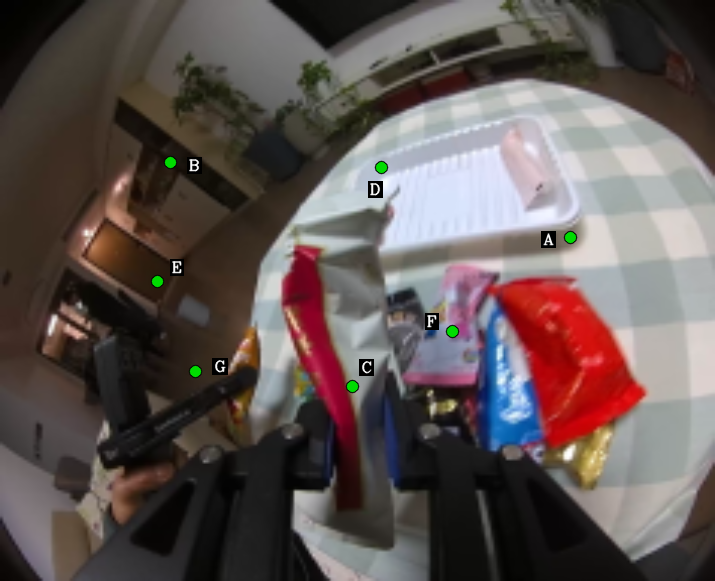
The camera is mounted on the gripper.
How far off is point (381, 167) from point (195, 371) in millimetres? 1994 mm
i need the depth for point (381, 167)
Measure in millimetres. 380 mm
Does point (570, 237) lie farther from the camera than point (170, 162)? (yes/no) no
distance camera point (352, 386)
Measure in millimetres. 91 mm
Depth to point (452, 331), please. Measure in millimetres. 168 mm
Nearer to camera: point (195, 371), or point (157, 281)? point (195, 371)
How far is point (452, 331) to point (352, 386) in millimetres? 99 mm
